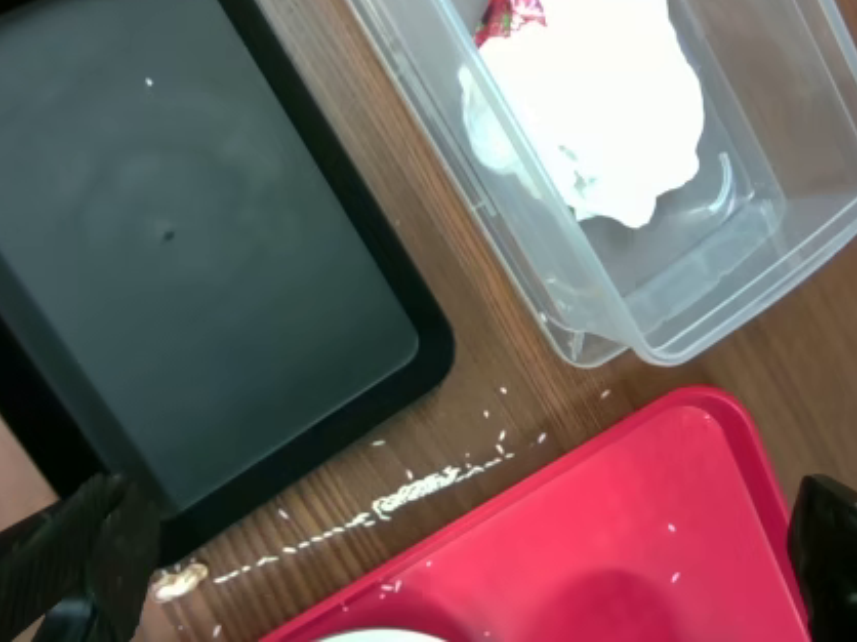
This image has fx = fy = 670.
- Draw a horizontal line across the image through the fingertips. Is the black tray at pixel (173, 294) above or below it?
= above
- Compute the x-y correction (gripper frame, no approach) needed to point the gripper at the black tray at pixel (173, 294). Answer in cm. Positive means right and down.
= (-14.9, +8.3)
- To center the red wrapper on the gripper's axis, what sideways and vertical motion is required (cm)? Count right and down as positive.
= (+2.4, -4.3)
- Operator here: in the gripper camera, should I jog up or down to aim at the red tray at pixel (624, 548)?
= down
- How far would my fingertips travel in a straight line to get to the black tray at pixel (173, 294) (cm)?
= 28.1
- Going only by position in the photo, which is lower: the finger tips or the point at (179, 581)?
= the point at (179, 581)
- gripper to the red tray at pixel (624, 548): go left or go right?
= right
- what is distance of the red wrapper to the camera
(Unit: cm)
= 36.1
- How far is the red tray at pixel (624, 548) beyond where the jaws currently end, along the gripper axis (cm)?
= 21.9
